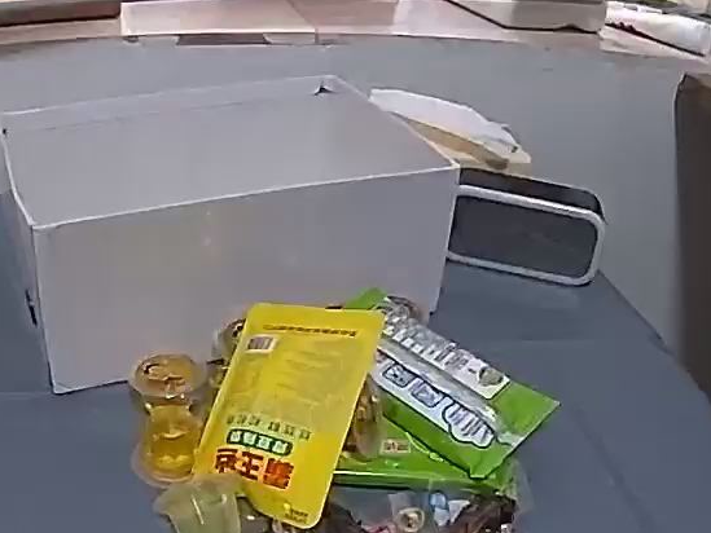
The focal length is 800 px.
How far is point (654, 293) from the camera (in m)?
1.058
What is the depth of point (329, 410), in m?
0.417
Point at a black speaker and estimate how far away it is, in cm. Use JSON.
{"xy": [526, 229], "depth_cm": 62.0}
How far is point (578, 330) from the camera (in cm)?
58.0
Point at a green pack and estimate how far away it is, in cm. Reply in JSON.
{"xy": [455, 404], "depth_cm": 45.3}
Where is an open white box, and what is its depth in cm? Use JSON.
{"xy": [228, 236], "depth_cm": 47.5}
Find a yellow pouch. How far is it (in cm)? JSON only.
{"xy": [286, 423], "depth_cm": 41.8}
